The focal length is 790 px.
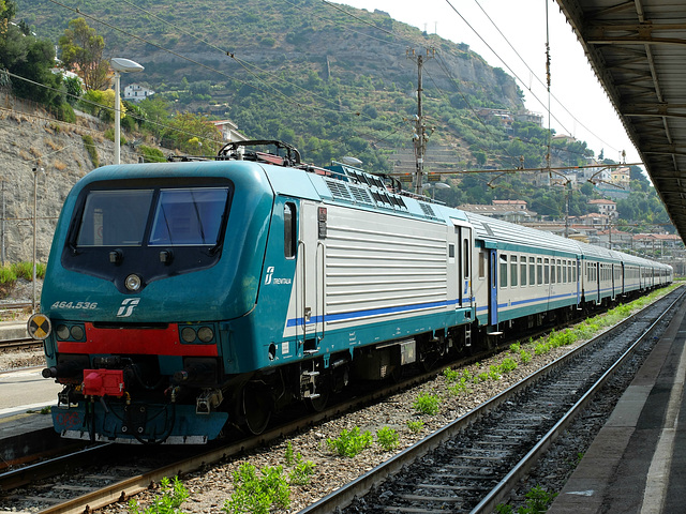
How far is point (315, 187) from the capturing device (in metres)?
9.95

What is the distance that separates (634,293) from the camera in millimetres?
60969

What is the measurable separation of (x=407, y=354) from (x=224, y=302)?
6082 mm

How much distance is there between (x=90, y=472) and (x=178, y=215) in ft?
9.43

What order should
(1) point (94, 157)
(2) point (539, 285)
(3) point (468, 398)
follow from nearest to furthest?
(3) point (468, 398), (2) point (539, 285), (1) point (94, 157)

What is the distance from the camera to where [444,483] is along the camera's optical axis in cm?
814

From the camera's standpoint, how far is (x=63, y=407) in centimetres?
841

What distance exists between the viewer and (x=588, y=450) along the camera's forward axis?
8922 mm

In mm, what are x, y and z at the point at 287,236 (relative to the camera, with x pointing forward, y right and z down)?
(9148, -643, -243)

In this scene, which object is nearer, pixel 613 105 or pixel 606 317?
pixel 613 105

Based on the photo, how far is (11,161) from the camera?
49.2 m

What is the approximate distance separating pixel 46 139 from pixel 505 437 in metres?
50.0

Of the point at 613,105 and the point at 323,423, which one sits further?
the point at 613,105

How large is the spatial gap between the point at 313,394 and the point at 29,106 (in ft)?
172

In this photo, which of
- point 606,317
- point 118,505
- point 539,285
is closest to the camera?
point 118,505

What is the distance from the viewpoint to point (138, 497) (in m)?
7.33

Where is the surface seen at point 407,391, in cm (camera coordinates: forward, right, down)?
(1388, 115, 238)

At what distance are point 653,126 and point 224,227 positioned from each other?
1102 centimetres

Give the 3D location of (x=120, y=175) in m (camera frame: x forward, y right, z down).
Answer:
(9.15, -2.59, -0.95)

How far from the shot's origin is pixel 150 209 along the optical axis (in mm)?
8820

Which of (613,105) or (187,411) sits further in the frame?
(613,105)

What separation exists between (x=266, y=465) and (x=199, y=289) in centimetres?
209

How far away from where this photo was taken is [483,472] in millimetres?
8570
